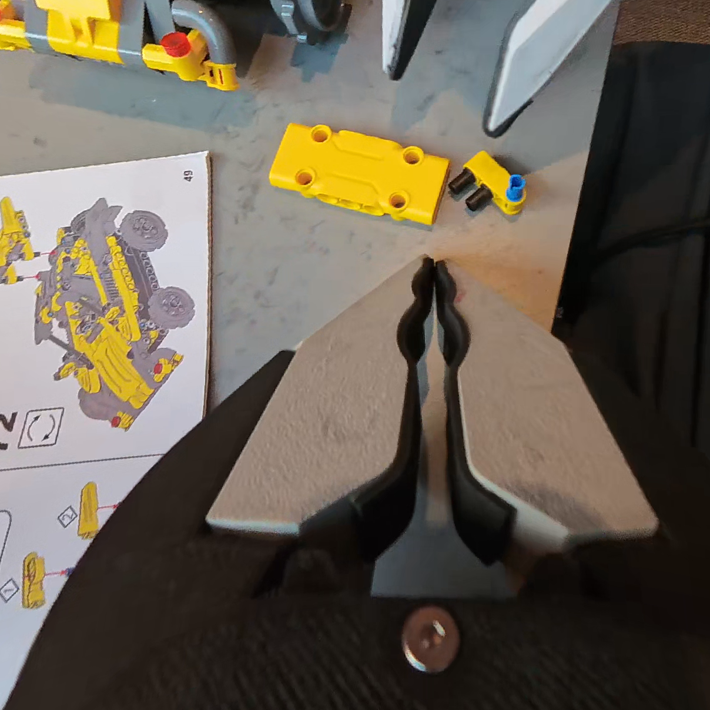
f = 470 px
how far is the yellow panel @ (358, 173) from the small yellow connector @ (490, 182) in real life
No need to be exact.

I get 4 centimeters.

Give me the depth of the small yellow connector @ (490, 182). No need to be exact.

I'd say 14 centimeters.

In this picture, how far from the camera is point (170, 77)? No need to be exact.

18 centimeters.

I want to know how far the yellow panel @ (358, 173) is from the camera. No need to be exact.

15 centimeters or so.

